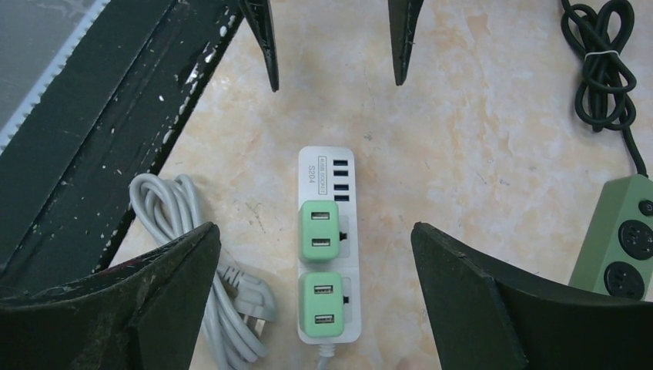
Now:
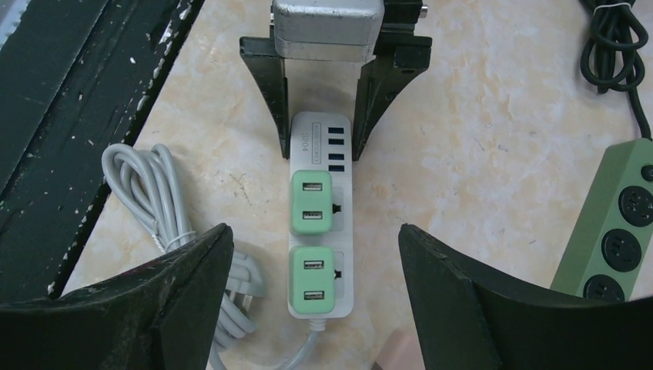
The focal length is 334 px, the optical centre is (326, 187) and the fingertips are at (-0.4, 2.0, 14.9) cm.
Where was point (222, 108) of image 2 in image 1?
[240, 142]
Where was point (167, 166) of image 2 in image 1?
[189, 195]
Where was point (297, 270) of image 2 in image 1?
[308, 294]
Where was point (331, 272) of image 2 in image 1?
[340, 297]
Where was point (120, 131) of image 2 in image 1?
[146, 162]
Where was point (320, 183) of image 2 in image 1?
[328, 213]
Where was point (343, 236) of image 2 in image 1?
[349, 263]
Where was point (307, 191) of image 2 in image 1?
[316, 219]
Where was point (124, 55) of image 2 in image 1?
[154, 93]
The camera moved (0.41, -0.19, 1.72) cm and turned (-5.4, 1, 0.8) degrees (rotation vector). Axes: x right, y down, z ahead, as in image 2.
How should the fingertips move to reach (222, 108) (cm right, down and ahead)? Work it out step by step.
In image 1: (240, 142)
Lens distortion: small
Corrected for the turn = (240, 142) rotated by (5.4, -1, -0.8) degrees = (231, 110)
Shift in x = 231 − 222 = 9 px, too small to triangulate
Depth ≈ 28.9 cm
Right of the camera = (x − centre x) × depth ÷ focal length = (222 − 326) × 28.9 ÷ 334 = -9.0 cm
Down from the camera = (y − centre y) × depth ÷ focal length = (108 − 187) × 28.9 ÷ 334 = -6.8 cm
Offset = (right, down, depth) − fingertips = (-9.0, -6.8, 28.9) − (-0.4, 2.0, 14.9) = (-8.6, -8.8, 14.0) cm
Is that point where the fingertips would close? no
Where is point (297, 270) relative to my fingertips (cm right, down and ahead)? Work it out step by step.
In image 1: (308, 294)
Lens distortion: small
Corrected for the turn = (308, 294) rotated by (5.4, -1, -0.8) degrees = (304, 261)
Shift in y = 261 − 270 = -9 px, too small to triangulate
Depth ≈ 20.0 cm
Right of the camera = (x − centre x) × depth ÷ focal length = (297 − 326) × 20.0 ÷ 334 = -1.7 cm
Down from the camera = (y − centre y) × depth ÷ focal length = (270 − 187) × 20.0 ÷ 334 = 5.0 cm
Offset = (right, down, depth) − fingertips = (-1.7, 5.0, 20.0) − (-0.4, 2.0, 14.9) = (-1.3, 3.0, 5.1) cm
Is that point where the fingertips would close? no
